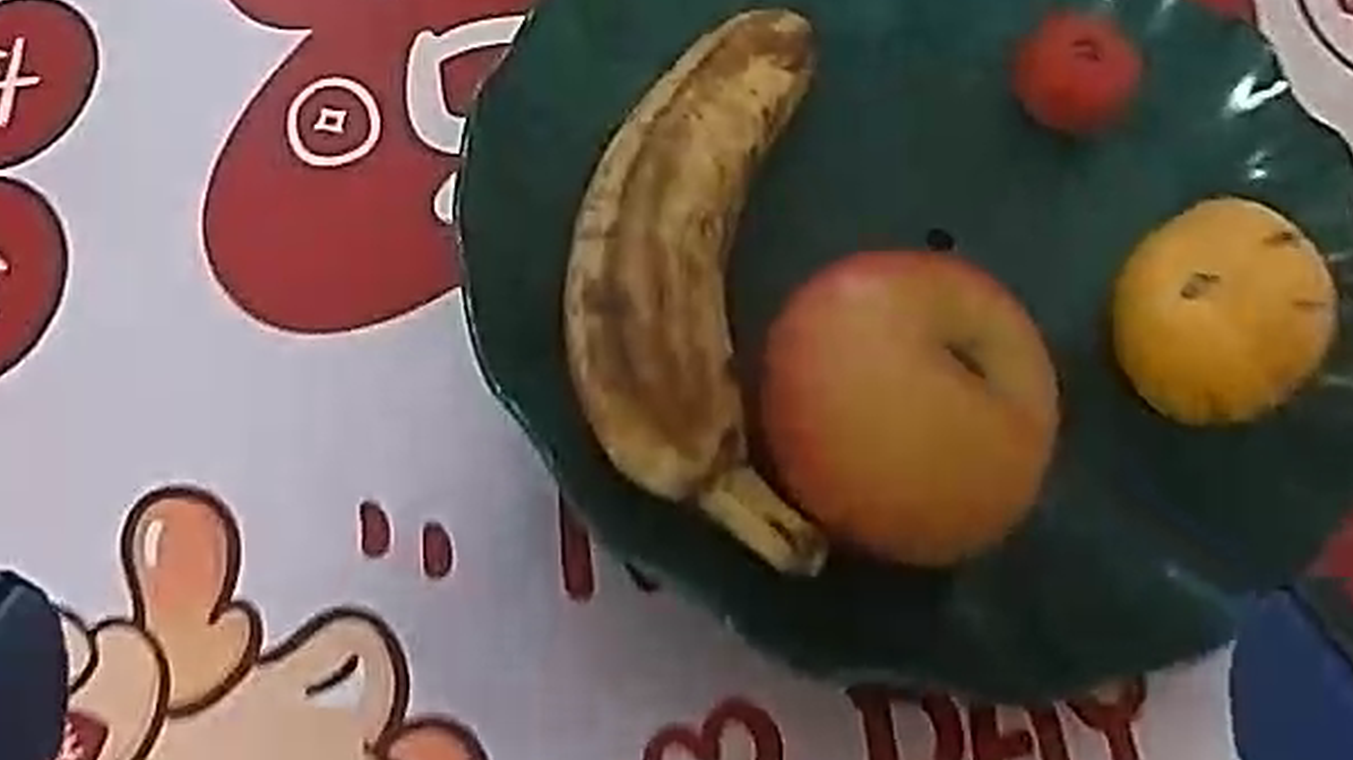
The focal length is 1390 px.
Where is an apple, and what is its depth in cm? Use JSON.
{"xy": [910, 378], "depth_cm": 26.1}
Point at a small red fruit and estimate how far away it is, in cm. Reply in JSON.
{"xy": [1073, 73], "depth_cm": 35.5}
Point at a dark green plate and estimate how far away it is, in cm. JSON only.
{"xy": [1136, 553], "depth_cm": 29.5}
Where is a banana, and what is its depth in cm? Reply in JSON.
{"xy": [645, 265], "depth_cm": 29.7}
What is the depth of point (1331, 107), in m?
0.395
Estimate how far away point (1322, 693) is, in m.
0.091
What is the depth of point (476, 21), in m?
0.390
